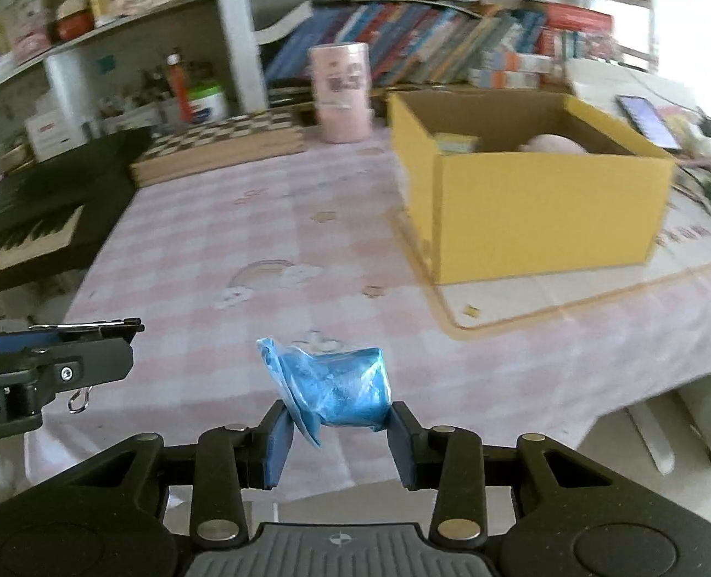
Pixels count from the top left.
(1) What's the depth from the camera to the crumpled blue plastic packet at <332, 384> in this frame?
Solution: The depth is 132 millimetres.
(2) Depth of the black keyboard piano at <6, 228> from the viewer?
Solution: Its depth is about 546 millimetres.
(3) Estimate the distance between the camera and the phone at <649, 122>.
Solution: The camera is 560 millimetres from the phone at <649, 122>.
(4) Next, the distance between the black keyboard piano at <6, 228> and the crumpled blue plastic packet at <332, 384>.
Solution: 771 millimetres
